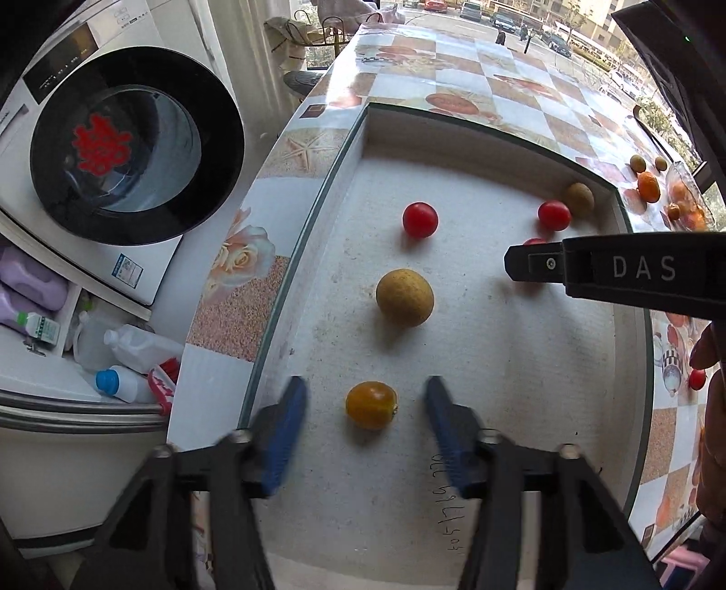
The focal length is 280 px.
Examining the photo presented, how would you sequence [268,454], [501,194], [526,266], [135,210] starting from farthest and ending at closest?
1. [135,210]
2. [501,194]
3. [526,266]
4. [268,454]

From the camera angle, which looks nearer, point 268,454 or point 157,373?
point 268,454

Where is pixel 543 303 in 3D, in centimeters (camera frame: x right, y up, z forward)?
(10.5, 0.4, 14.1)

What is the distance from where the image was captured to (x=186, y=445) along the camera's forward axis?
0.404 ft

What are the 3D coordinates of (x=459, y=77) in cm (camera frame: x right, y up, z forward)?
(11.2, 27.9, 23.4)

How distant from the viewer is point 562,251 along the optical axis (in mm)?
97

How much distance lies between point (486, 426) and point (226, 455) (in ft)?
0.377

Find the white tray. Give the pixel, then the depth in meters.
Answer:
(522, 363), 0.130 meters

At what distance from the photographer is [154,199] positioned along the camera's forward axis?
482mm

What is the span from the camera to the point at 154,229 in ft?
1.687

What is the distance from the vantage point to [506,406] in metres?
0.124

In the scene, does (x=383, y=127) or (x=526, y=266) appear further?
(x=383, y=127)

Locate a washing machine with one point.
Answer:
(113,149)

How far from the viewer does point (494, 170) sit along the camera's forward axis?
17.6cm

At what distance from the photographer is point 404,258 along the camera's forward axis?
0.496ft

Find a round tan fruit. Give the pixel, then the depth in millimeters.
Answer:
[405,297], 118 millimeters

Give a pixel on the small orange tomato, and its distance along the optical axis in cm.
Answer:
[370, 405], 10.9 cm

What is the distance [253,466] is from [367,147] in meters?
0.204

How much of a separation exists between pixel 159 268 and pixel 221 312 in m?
0.803

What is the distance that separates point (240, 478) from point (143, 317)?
0.948 metres

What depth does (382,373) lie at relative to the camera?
132 millimetres
